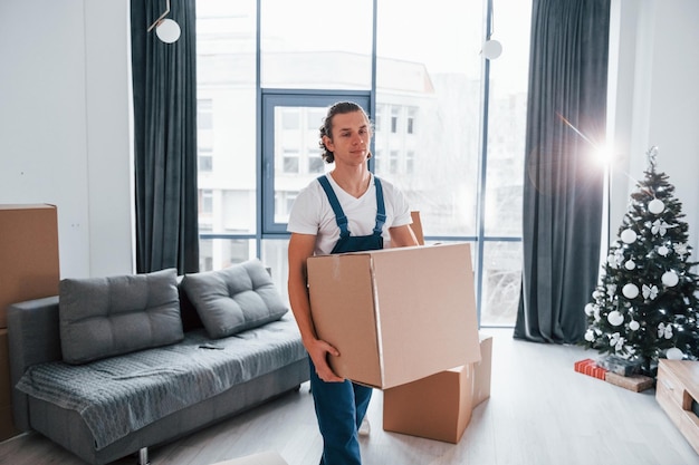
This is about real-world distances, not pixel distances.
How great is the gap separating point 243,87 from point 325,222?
3.51 metres

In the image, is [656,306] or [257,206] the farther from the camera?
[257,206]

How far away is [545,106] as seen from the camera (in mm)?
4629

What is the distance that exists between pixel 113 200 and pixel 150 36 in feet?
4.58

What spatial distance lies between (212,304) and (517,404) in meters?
1.93

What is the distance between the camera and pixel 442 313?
156cm

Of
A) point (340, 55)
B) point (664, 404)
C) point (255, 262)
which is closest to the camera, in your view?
point (664, 404)

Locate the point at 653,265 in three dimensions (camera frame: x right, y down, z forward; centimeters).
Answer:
(195, 22, 364)

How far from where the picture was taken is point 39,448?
109 inches

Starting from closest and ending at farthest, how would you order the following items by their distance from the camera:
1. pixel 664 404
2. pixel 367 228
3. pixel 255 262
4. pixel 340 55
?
pixel 367 228 → pixel 664 404 → pixel 255 262 → pixel 340 55

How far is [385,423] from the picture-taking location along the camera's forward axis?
2.99 meters

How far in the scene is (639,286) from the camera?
3.75 metres

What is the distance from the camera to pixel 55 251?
10.1 ft

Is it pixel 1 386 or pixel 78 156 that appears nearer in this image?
pixel 1 386

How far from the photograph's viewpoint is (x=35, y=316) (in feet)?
9.27

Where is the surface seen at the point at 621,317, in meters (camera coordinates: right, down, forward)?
(1.79, 0.56, 3.73)

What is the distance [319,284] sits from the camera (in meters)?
1.59

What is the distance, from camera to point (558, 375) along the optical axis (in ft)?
13.0

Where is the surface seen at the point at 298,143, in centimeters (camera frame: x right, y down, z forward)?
(-45, -79, 502)

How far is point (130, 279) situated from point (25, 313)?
0.55 metres

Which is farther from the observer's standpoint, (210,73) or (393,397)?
(210,73)

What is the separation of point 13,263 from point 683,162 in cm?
439

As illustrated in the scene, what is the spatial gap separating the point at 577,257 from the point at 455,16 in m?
2.30
